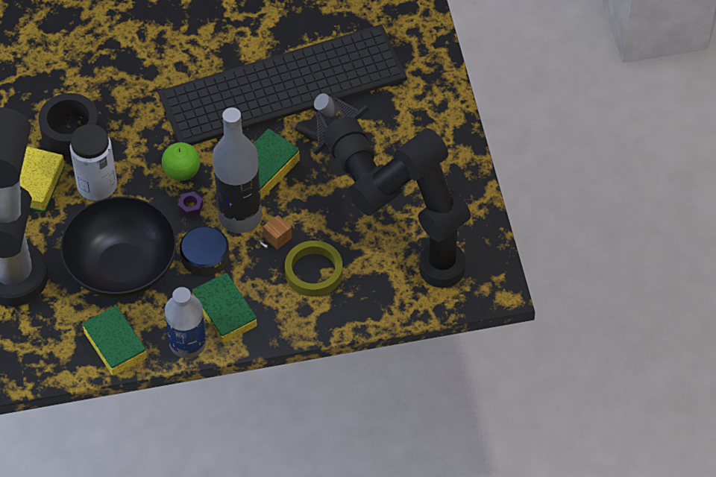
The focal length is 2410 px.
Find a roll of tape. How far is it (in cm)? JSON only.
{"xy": [60, 110], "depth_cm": 433.0}
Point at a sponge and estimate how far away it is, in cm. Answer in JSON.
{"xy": [225, 308], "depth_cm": 409.2}
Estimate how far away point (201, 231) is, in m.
4.170
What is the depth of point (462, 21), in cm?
528.7
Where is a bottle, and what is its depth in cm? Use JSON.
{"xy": [236, 177], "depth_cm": 406.3}
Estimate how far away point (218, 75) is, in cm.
437.5
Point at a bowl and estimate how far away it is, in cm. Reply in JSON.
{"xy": [118, 247], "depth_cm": 419.1}
